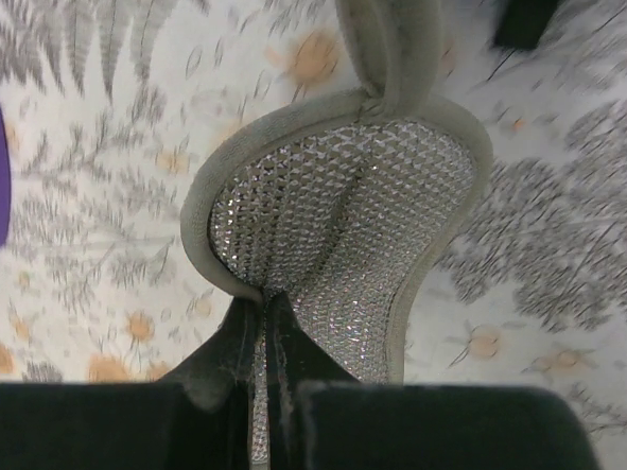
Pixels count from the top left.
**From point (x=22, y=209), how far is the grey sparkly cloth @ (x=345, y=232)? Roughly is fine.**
~0.22 m

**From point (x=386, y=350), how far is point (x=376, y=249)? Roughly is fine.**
~0.05 m

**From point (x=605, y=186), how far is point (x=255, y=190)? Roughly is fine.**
~0.13 m

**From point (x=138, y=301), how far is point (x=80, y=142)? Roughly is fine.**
~0.09 m

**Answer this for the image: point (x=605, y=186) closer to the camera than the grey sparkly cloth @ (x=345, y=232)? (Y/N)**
N

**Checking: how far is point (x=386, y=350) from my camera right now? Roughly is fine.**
~0.16 m

